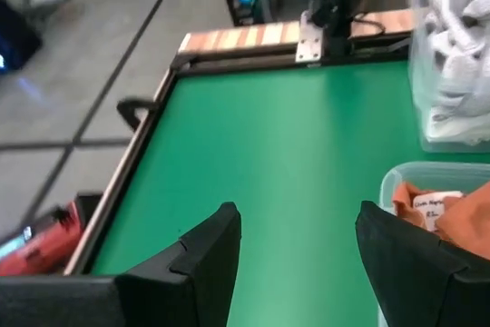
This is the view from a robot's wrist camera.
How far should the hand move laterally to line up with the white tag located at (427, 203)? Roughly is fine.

right: 5 inches

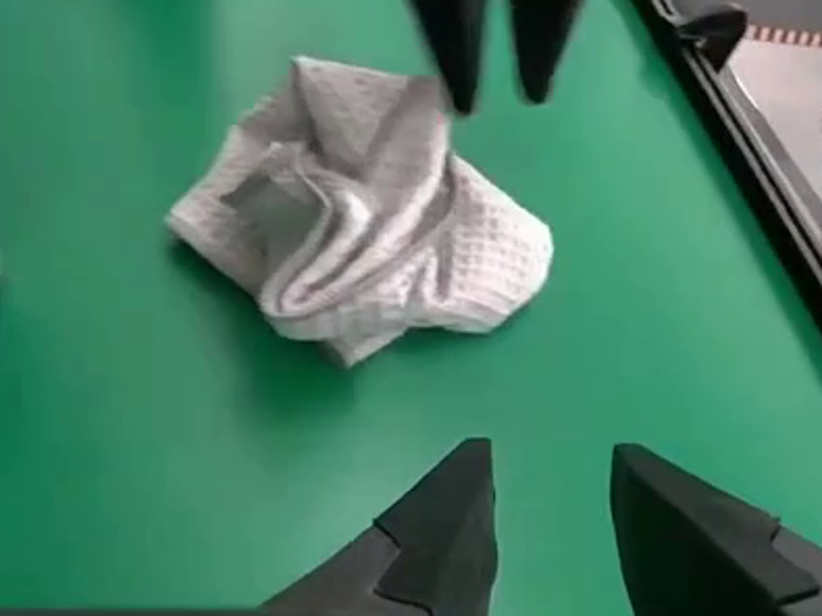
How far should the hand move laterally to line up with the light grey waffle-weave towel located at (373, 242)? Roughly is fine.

left: 2 inches

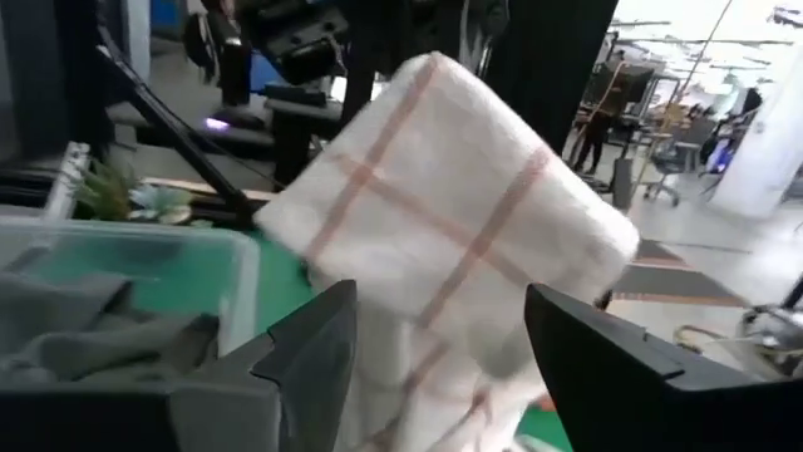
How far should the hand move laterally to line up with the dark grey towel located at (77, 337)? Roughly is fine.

left: 9 inches

